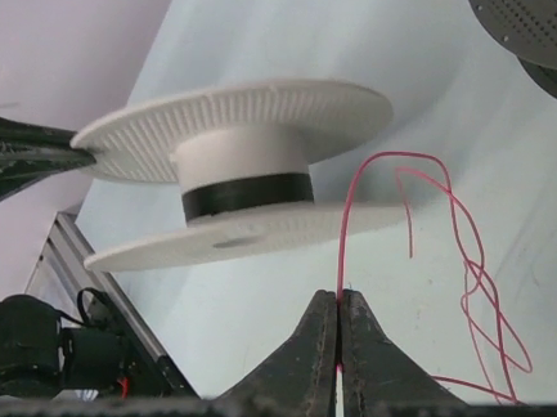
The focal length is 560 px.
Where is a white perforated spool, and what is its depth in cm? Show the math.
Location: (332, 113)
Edges: (86, 150), (390, 108)
Size in the image = √((390 − 86)² + (150 − 108)²) = 307 px
Physical size ≈ 17.4 cm
Depth = focal length × physical size ÷ size in the image = 560 × 17.4 ÷ 307 = 31.7 cm
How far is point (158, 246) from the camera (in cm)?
29.9
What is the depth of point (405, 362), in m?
0.092
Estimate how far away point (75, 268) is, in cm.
72.7
